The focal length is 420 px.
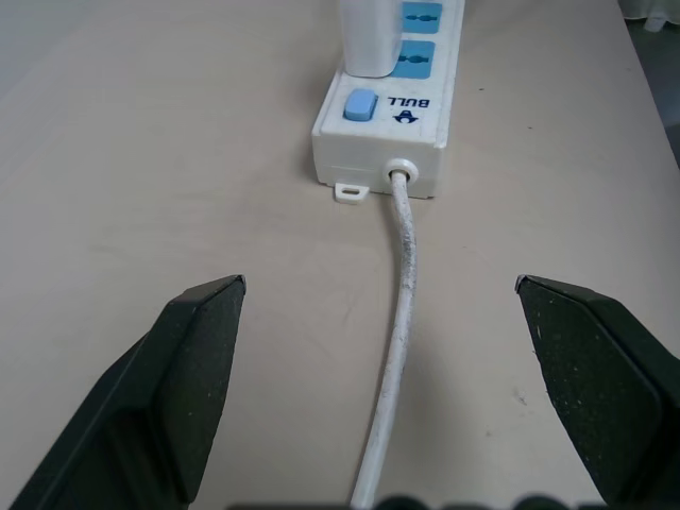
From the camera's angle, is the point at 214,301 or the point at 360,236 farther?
the point at 360,236

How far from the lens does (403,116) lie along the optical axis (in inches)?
6.94

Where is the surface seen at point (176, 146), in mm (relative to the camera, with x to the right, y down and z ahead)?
(-89, -60, 226)

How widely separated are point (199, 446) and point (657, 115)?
0.888 feet

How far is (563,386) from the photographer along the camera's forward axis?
0.274 ft

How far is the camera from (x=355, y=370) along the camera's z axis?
0.150 m

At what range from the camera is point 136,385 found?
61 millimetres

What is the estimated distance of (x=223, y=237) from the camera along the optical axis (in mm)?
189

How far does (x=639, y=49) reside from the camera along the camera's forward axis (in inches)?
10.37

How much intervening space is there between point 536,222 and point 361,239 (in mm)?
79

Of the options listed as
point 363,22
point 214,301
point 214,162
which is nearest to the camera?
point 214,301

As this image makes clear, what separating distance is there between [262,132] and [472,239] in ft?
0.406

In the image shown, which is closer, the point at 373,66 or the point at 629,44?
the point at 373,66

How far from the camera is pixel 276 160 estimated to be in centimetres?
21.3

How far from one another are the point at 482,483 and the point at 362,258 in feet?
0.303

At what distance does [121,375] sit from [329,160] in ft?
0.456

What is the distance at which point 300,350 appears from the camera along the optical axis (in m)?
0.155

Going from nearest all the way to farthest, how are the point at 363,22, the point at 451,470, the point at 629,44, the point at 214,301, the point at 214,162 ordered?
the point at 214,301
the point at 451,470
the point at 363,22
the point at 214,162
the point at 629,44

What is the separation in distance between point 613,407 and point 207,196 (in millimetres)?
183

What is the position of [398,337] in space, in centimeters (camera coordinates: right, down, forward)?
(2.1, 3.0, 15.2)

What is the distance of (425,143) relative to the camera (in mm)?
168

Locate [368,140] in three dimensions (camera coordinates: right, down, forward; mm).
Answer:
(11, -47, 172)

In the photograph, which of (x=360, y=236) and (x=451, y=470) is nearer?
(x=451, y=470)
